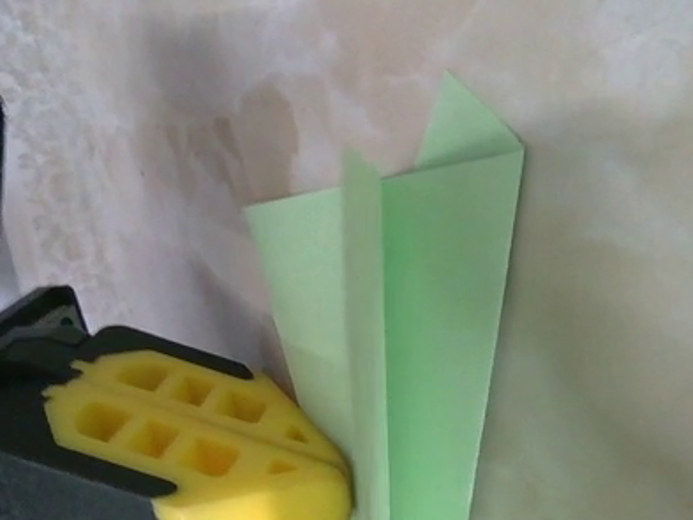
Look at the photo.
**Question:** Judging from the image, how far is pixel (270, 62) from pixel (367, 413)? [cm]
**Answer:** 7.0 centimetres

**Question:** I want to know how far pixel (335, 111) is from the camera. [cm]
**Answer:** 12.2 centimetres

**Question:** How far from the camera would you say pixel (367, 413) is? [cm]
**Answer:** 13.4 centimetres

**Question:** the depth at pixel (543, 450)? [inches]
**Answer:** 3.7 inches

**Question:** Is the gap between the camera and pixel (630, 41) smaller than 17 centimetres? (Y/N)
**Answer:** Y

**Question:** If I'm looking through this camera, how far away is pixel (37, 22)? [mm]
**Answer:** 304 millimetres

